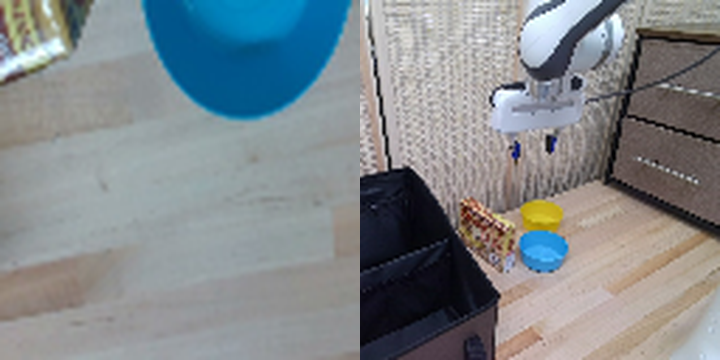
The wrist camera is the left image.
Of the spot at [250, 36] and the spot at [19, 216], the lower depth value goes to the spot at [250, 36].
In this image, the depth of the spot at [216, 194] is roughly 404 millimeters.
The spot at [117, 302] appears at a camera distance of 448 millimeters.
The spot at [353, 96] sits 367 millimeters from the camera.
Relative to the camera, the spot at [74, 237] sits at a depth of 427 millimeters.
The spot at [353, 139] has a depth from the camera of 379 millimeters.
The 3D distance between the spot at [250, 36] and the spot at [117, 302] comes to 201 millimeters.
